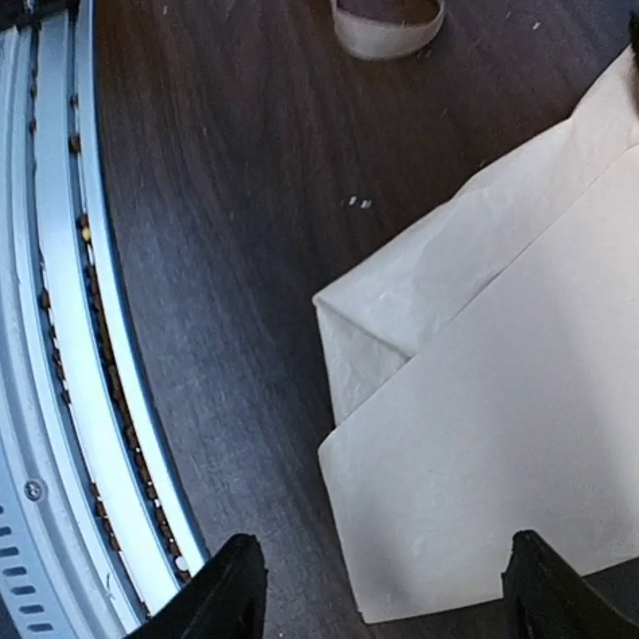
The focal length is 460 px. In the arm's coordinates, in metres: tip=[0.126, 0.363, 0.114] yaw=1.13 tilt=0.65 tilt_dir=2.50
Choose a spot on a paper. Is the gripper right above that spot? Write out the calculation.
Paper: at (587, 370)
Going straight down, the gripper lands at: (351, 488)
Error right in the image ~ 0.114 m
Error up in the image ~ 0.049 m
Image right, in the arm's axes = (cos(yaw), sin(yaw)) = (cos(1.13), sin(1.13)) = (0.427, 0.904)
Image up, in the arm's axes = (-sin(yaw), cos(yaw)) = (-0.904, 0.427)
Move = error right * image right + error up * image up = 0.114 * (0.427, 0.904) + 0.049 * (-0.904, 0.427) = (0.004, 0.124) m
New position = tip + move = (0.126, 0.363) + (0.004, 0.124) = (0.130, 0.487) m
Distance to move = sqrt(0.004**2 + 0.124**2) = 0.124 m
Lined up (within 0.02 m)? 0.124 >= 0.02, so no
